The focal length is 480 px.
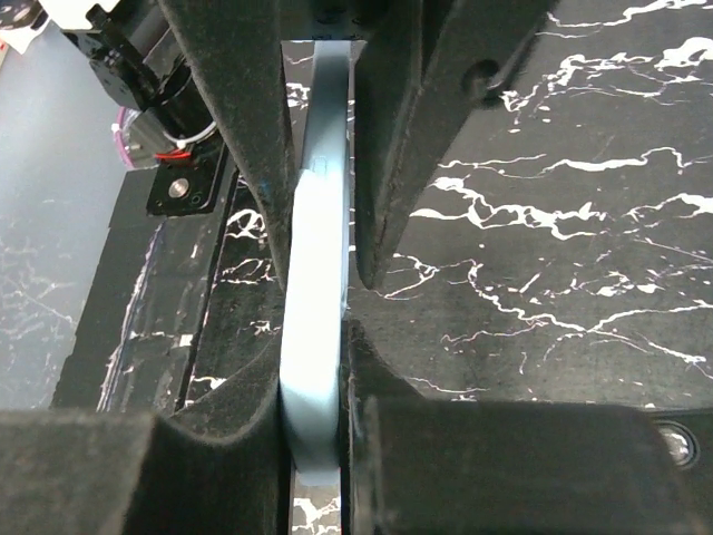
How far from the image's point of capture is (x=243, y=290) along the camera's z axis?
374 mm

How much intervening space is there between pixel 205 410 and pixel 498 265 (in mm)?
272

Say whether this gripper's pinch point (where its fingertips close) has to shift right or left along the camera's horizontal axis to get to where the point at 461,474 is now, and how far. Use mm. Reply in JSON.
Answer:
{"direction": "right", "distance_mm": 17}

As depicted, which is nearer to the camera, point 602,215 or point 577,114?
point 602,215

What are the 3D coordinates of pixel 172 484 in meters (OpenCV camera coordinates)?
(-0.017, 0.020, 0.044)

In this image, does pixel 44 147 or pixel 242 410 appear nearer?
pixel 242 410

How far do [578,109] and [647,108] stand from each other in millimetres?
44

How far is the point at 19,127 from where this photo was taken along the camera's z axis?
1.893 feet

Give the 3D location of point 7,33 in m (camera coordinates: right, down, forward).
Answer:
(-0.488, -0.326, 0.661)

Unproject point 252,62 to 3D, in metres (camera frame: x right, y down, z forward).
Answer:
(-0.019, -0.038, 0.090)

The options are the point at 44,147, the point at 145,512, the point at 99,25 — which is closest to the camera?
the point at 145,512

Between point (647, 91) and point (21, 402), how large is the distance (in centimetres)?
54.2

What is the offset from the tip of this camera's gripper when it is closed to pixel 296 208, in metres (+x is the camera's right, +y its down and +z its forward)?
(-0.004, -0.033, -0.033)

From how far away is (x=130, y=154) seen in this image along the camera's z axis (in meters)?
0.486

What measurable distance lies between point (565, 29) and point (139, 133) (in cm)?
39.0

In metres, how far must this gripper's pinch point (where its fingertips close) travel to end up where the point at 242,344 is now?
0.221

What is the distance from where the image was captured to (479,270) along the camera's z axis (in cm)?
32.4

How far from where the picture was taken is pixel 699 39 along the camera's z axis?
0.350 metres

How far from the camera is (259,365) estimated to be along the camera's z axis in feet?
0.339

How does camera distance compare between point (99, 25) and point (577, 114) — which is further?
point (577, 114)

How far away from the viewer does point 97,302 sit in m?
0.413

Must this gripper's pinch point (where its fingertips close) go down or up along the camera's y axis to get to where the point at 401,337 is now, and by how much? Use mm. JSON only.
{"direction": "down", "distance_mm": 27}

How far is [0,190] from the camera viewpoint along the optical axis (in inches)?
21.02

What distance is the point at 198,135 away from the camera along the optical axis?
43.9 centimetres

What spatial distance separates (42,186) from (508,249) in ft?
1.588

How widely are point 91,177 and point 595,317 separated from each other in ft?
1.566

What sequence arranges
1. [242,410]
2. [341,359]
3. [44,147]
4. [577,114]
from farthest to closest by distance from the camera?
[44,147], [577,114], [341,359], [242,410]
